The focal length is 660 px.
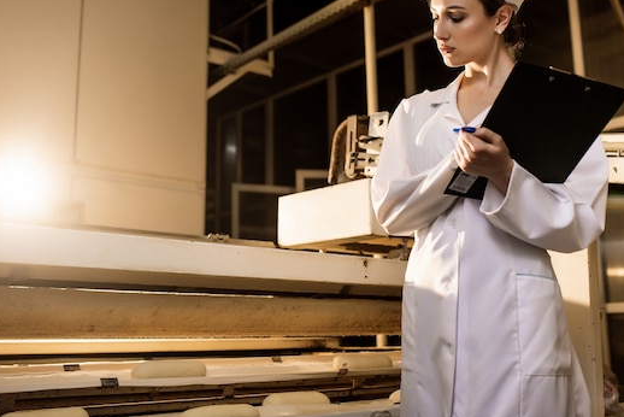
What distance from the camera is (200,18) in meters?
4.21

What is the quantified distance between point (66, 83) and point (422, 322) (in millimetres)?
2910

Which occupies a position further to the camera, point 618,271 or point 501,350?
point 618,271

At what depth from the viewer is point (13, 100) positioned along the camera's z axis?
3369 mm

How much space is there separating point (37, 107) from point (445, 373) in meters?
2.92

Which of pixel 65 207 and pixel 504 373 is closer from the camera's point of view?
pixel 504 373

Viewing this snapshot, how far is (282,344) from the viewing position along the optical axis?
2343 millimetres

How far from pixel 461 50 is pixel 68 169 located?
2715 millimetres

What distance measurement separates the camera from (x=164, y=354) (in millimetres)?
1980

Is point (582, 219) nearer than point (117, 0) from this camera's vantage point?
Yes

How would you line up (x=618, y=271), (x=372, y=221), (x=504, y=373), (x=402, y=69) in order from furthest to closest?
(x=402, y=69), (x=618, y=271), (x=372, y=221), (x=504, y=373)

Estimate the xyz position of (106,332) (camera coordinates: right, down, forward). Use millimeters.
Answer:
(-505, 303, 1624)

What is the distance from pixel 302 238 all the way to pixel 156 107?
2173 millimetres

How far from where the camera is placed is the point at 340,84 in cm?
658

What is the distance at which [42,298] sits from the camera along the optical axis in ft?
4.88

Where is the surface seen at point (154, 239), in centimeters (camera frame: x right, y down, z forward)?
(-35, 7, 147)

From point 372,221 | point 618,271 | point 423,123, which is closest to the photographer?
point 423,123

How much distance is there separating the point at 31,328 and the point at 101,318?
157mm

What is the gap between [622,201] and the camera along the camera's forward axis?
5.75 ft

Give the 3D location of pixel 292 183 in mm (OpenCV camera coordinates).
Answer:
(-213, -265, 7019)

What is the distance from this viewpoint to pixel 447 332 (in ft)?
3.95

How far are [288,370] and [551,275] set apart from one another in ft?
2.74

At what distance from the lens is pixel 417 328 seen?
1270mm
